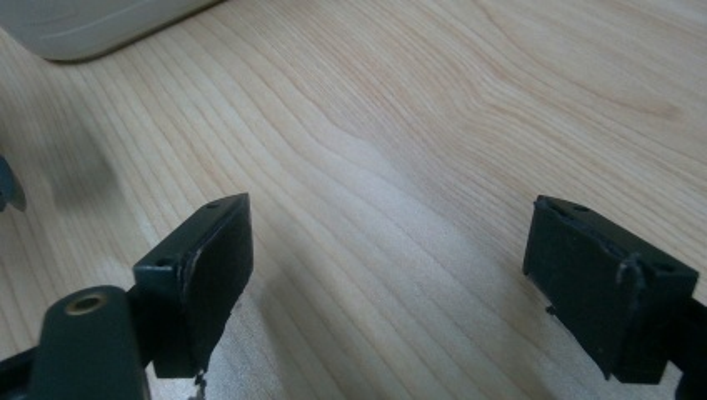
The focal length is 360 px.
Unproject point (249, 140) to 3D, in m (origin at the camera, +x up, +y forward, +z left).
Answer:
(0.022, 0.137, 0.039)

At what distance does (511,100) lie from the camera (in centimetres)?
13.9

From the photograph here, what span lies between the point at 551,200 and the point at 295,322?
2.87 inches

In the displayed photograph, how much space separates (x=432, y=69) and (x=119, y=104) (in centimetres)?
13.3

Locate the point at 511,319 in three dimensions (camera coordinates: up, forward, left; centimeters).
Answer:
(-3.3, 9.8, -4.3)

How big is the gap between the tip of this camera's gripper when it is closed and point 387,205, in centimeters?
0.8

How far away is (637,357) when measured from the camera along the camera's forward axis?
0.208ft

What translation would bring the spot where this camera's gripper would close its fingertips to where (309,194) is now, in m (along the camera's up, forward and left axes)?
(0.008, 0.011, 0.024)

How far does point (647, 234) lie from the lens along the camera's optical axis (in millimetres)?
108

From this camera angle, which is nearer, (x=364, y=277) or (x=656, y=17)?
(x=364, y=277)

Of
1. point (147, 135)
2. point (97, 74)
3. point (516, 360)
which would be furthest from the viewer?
point (97, 74)

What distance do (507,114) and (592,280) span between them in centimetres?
8.2

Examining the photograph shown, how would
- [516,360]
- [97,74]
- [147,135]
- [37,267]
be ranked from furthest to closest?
[97,74] > [147,135] > [37,267] > [516,360]

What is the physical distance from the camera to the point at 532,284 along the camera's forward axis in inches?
4.03

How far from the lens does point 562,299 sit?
0.259ft

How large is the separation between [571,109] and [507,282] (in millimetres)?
75

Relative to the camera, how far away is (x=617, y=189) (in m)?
0.116

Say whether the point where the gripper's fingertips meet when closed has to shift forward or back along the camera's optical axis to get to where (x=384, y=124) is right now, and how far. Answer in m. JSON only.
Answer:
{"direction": "forward", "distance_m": 0.024}

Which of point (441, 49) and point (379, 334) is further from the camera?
point (441, 49)

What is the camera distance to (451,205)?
0.117 m

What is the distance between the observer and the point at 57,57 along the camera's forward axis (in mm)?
163

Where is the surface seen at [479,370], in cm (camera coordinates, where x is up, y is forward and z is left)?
(-4.4, 9.2, -3.2)

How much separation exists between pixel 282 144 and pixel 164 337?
8.6 centimetres

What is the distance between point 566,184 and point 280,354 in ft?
0.338

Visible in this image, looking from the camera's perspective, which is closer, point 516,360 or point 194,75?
point 516,360

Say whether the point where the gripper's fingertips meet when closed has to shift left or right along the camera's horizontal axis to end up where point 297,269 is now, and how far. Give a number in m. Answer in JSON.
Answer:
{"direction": "left", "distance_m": 0.026}

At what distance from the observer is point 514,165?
12.3cm
